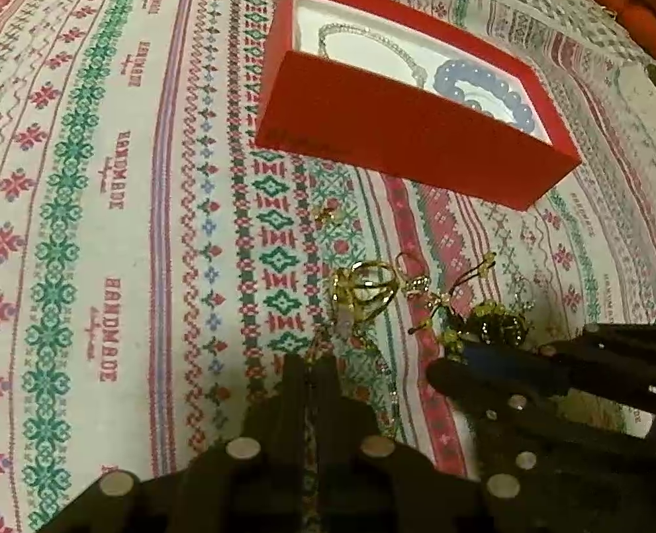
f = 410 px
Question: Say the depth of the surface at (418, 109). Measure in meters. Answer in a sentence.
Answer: The surface at (418, 109) sits 0.172 metres from the camera.

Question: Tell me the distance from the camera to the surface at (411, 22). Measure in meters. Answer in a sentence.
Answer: From the lens, the surface at (411, 22) is about 0.217 metres away.

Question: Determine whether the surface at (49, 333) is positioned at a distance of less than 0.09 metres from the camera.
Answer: no

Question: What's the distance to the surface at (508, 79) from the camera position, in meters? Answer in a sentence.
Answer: Seen from the camera, the surface at (508, 79) lies at a depth of 0.246 metres.

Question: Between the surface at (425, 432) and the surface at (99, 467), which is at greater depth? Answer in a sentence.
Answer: Between the surface at (99, 467) and the surface at (425, 432), the one that lies farther from the camera is the surface at (425, 432).

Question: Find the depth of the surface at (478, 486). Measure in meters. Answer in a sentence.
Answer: The distance between the camera and the surface at (478, 486) comes out to 0.067 metres.

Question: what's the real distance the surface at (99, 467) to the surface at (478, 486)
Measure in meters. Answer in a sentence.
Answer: Measured point to point, the surface at (99, 467) and the surface at (478, 486) are 0.119 metres apart.

